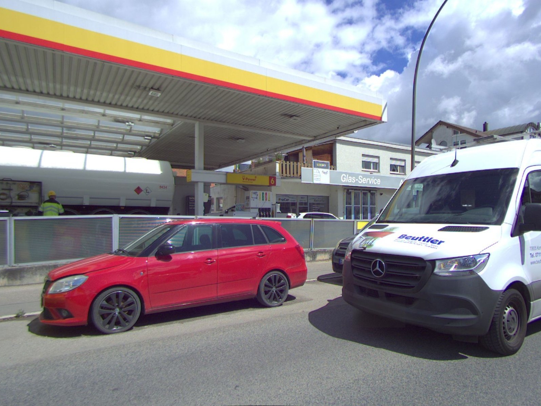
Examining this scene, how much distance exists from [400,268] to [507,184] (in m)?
2.28

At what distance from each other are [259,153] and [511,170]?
17169 millimetres

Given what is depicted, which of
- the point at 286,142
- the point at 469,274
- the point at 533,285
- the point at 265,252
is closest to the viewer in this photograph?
the point at 469,274

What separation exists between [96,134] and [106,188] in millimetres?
6482

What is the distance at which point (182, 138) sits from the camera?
1764 cm

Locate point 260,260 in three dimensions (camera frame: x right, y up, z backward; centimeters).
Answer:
(-18, -92, -549)

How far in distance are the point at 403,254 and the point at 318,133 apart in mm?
12798

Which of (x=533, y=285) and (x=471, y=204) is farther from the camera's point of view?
(x=471, y=204)

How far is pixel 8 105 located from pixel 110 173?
4.20 m

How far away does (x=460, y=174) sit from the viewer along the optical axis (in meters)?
5.21

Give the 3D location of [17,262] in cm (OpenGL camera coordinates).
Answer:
(-534, -119, -687)

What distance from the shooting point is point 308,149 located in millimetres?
24452

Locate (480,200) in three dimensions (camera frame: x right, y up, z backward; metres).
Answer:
(3.37, 0.04, -5.43)

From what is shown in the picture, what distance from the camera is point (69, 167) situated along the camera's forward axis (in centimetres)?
1227

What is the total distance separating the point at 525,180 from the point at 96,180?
513 inches

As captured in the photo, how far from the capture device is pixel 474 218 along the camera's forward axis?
4.15 meters

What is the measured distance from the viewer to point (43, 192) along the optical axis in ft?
38.9

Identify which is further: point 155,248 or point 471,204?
point 471,204

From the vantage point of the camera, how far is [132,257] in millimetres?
4440

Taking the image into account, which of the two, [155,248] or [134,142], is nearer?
[155,248]

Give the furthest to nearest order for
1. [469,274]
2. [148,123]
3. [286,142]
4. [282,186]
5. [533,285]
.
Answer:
1. [282,186]
2. [286,142]
3. [148,123]
4. [533,285]
5. [469,274]

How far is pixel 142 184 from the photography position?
44.6 ft

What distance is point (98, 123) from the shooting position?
1579 cm
